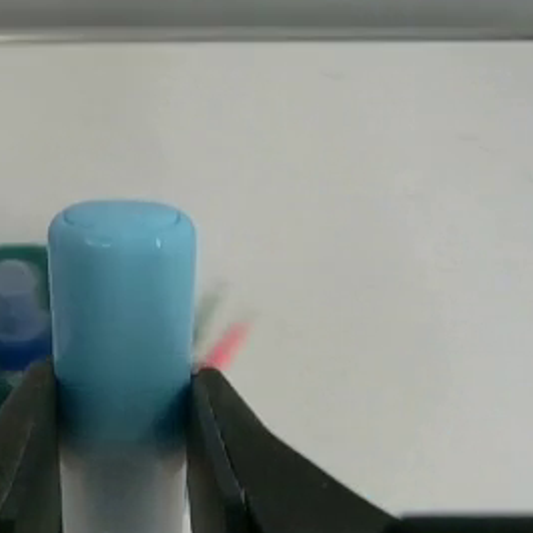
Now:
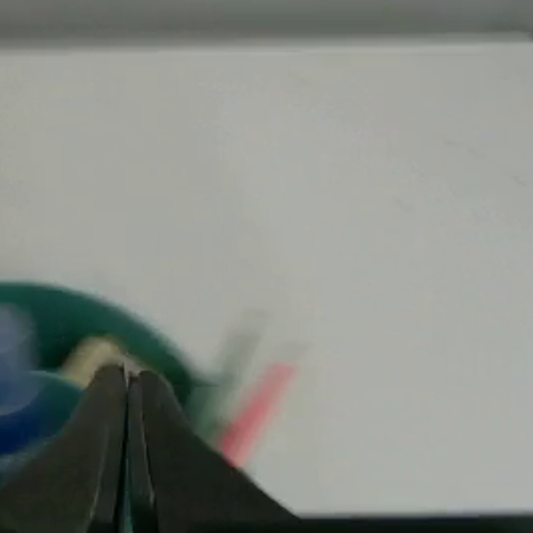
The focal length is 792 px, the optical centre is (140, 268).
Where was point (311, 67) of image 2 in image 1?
[345, 62]
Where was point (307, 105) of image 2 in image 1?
[337, 98]
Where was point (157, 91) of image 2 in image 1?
[197, 80]
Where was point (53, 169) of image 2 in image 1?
[97, 146]
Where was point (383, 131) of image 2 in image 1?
[408, 125]
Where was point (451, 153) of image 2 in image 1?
[473, 148]
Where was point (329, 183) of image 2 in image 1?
[348, 171]
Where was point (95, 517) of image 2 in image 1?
on the gripper
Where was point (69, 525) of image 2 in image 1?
on the gripper
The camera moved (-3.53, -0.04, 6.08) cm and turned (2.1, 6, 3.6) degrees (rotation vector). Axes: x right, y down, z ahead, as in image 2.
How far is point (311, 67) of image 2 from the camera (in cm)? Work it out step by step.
Same point in image 1: (345, 62)
Lens distortion: small
Without the rotation = (345, 62) rotated by (-2.1, -6, -3.6) degrees = (245, 87)
Parallax in x = 245 − 311 = -66 px
Pixels from centre = 245 − 140 = 105 px
Depth = (focal length × move right − pixels from centre × move ahead) ÷ parallax = (792 × (-3.53) − 105 × 6.08) ÷ (-66) = (-2795.76 − 638.4) ÷ (-66) = -3434.16 ÷ (-66) = 52.0 cm
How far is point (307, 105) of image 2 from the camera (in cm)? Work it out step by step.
Same point in image 1: (337, 98)
Lens distortion: small
Without the rotation = (337, 98) rotated by (-2.1, -6, -3.6) degrees = (240, 122)
Parallax in x = 240 − 307 = -67 px
Pixels from centre = 240 − 140 = 100 px
Depth = (focal length × move right − pixels from centre × move ahead) ÷ parallax = (792 × (-3.53) − 100 × 6.08) ÷ (-67) = (-2795.76 − 608) ÷ (-67) = -3403.76 ÷ (-67) = 50.8 cm
